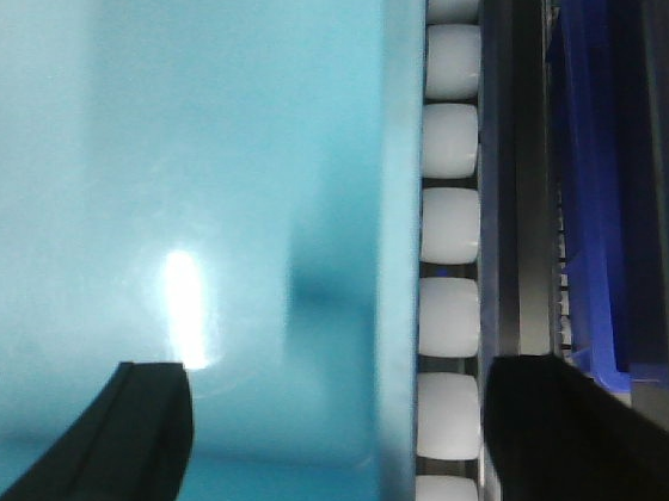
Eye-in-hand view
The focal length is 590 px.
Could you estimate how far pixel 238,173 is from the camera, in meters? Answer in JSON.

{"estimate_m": 0.208}

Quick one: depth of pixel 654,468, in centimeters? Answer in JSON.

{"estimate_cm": 7.4}

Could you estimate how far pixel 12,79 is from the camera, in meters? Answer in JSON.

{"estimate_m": 0.214}

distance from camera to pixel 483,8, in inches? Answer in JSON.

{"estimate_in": 9.1}

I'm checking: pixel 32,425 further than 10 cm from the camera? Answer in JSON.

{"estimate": true}

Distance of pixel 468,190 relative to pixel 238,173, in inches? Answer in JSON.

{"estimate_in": 3.4}

